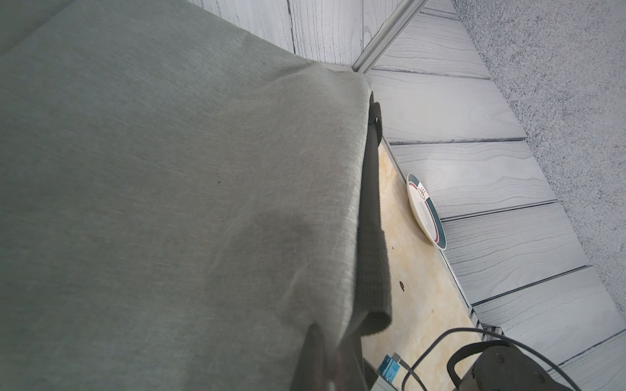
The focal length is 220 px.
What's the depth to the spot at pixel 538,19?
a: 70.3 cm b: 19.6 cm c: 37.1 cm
c
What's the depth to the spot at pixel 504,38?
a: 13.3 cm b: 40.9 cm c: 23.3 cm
b
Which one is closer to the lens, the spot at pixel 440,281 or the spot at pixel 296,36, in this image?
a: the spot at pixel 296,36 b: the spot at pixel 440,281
a
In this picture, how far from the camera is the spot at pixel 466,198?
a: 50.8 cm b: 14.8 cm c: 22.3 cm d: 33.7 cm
a
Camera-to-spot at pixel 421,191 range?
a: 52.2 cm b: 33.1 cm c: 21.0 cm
a
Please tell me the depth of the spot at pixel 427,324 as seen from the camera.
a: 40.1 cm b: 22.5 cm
a
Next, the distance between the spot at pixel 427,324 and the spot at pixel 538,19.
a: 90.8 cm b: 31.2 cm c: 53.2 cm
c
